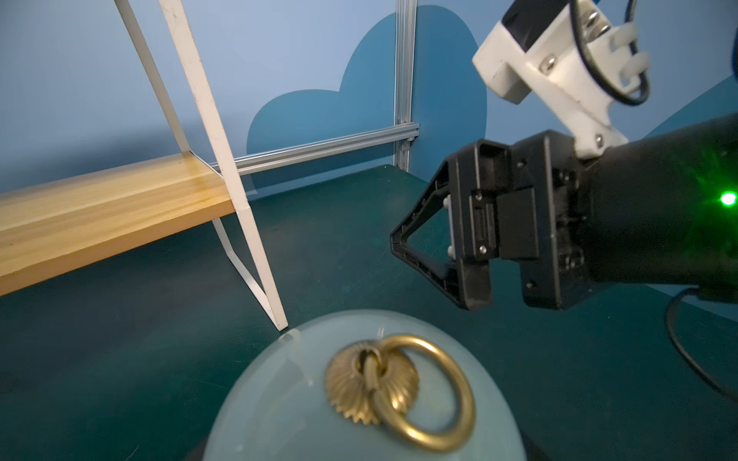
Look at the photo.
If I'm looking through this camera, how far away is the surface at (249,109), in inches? Depth: 21.3 in.
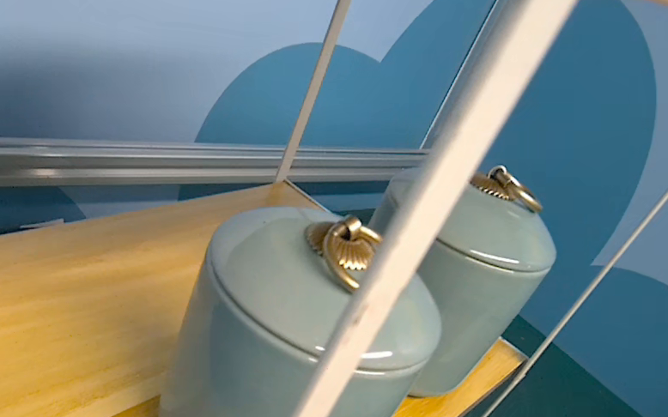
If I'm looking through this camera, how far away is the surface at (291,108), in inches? Depth: 29.1 in.
